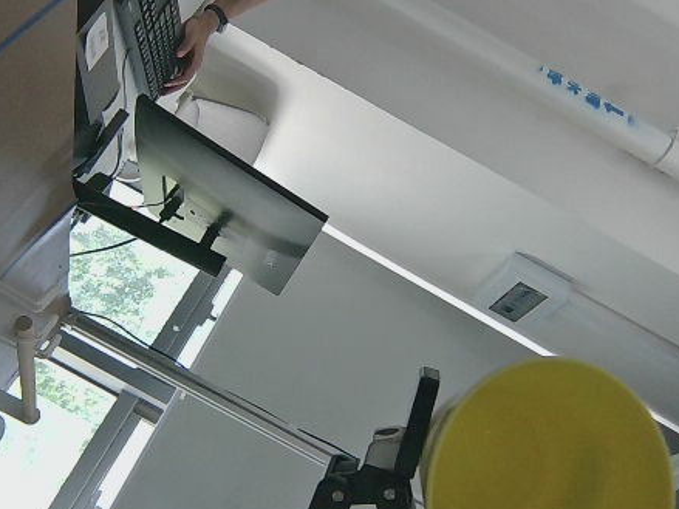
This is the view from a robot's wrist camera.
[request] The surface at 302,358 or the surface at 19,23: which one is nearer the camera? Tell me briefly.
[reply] Looks like the surface at 19,23.
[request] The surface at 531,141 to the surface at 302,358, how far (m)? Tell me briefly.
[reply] 1.16 m
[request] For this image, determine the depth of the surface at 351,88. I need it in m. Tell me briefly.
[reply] Looks like 2.35 m.
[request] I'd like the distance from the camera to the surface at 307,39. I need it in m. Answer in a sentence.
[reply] The camera is 2.38 m from the surface at 307,39.
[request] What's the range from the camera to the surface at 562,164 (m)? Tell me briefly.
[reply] Roughly 2.45 m.
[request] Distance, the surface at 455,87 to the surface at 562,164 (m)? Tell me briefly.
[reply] Somewhere around 0.45 m.
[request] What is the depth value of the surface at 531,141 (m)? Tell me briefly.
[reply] Depth: 2.46 m.
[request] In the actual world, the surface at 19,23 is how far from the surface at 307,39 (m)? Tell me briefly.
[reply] Just about 1.80 m.
